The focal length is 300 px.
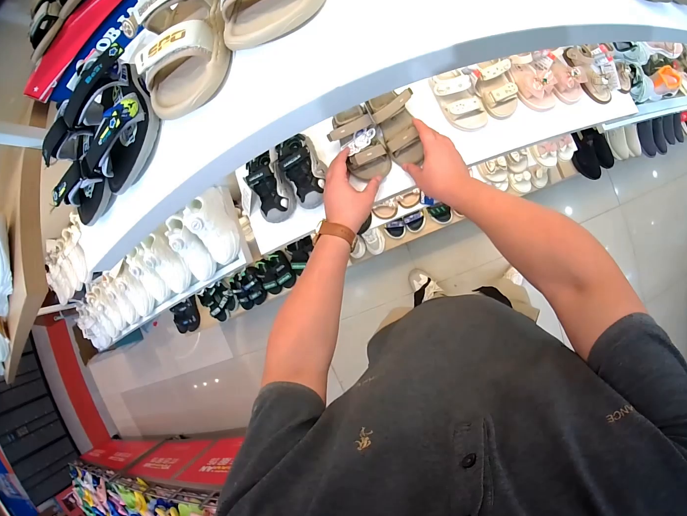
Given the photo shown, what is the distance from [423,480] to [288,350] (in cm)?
24.4

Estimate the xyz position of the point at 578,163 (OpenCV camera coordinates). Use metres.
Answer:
(0.926, -0.401, 0.907)

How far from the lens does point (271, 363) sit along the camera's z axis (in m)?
0.36

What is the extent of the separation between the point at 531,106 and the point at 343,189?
1.408 ft

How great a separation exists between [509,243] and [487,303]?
0.10 metres

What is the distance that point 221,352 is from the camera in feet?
5.87

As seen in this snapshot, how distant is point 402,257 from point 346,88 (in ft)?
4.52

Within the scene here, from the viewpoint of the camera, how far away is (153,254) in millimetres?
643

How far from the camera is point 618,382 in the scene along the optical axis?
14.1 cm

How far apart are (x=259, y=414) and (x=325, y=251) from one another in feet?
0.82

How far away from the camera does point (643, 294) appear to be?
1.12m

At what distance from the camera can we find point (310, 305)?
0.40 meters

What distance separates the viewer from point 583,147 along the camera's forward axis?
856mm

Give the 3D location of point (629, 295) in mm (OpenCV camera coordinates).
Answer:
(258, 32, 182)

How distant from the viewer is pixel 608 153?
0.82 m

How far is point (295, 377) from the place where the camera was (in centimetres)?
34.6

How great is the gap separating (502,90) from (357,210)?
1.211ft

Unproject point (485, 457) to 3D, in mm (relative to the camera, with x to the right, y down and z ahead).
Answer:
(91, 135, 154)
